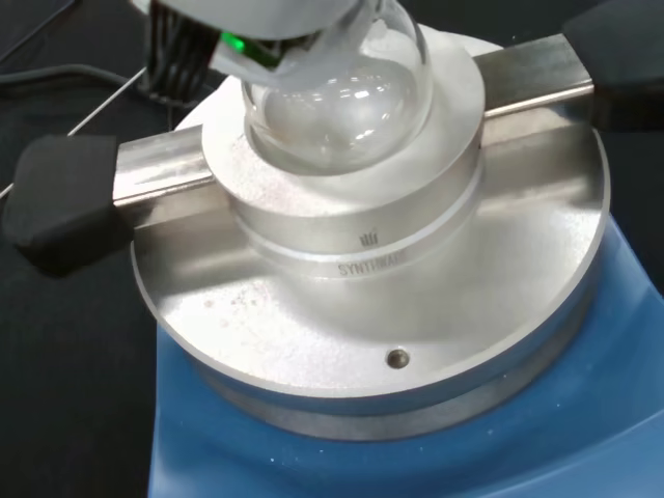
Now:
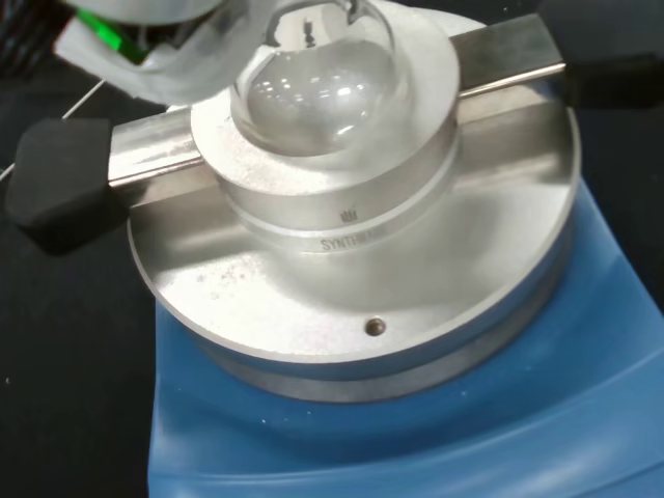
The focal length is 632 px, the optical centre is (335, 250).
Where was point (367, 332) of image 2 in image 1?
[389, 364]
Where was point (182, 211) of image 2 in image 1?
[189, 233]
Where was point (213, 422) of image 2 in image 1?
[217, 460]
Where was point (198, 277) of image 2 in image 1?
[206, 303]
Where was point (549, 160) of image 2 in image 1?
[577, 184]
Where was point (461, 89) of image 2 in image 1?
[486, 109]
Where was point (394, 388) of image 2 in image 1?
[414, 425]
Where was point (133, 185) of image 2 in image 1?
[139, 204]
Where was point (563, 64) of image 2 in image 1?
[592, 85]
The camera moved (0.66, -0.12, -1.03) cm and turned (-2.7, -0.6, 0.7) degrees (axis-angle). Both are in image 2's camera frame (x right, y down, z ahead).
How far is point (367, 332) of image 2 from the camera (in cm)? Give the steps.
Same point in image 1: (389, 364)
Lens distortion: small
Without the rotation = (389, 364) rotated by (2.7, 0.6, -0.7) degrees = (396, 333)
Disparity in x = 396 - 367 = 29 px
Pixels from centre = 396 - 335 = 61 px
Depth = (focal length * move right - pixels from centre * move ahead) / disparity = (632 * 0.66 - 61 * (-1.03)) / 29 = (417.12 - (-62.83)) / 29 = 479.95 / 29 = 16.6 cm
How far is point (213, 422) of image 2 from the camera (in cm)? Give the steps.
Same point in image 1: (217, 460)
Lens distortion: small
Without the rotation = (217, 460) rotated by (2.7, 0.6, -0.7) degrees = (228, 428)
Disparity in x = 228 - 213 = 15 px
Pixels from centre = 228 - 335 = -107 px
Depth = (focal length * move right - pixels from centre * move ahead) / disparity = (632 * 0.66 - (-107) * (-1.03)) / 15 = (417.12 - 110.21) / 15 = 306.91 / 15 = 20.5 cm
